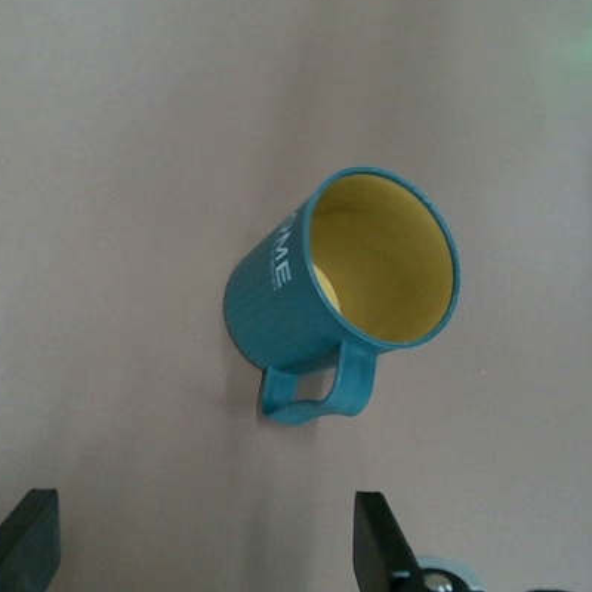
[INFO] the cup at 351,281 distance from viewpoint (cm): 30.5
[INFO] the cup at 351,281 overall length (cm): 11.6
